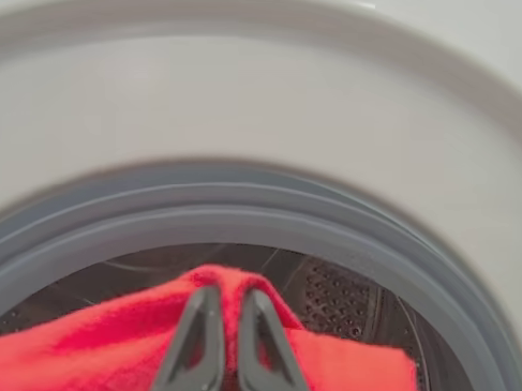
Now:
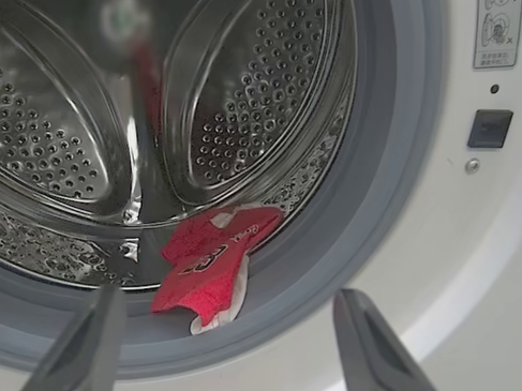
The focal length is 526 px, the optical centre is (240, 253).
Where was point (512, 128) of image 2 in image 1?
out of view
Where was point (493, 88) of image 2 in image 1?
out of view
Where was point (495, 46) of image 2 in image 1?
out of view
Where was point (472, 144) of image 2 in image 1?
out of view
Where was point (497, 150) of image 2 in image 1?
out of view
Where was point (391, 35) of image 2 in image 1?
out of view
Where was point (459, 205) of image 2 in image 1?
out of view
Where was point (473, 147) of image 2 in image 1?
out of view
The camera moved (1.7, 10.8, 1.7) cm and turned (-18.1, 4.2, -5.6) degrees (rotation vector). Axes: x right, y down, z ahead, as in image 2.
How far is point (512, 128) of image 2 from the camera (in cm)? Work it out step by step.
Match in image 1: out of view, so can't triangulate
Depth ≈ 28.9 cm
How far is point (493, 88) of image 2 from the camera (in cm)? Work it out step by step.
Match in image 1: out of view, so can't triangulate
Depth ≈ 27.7 cm
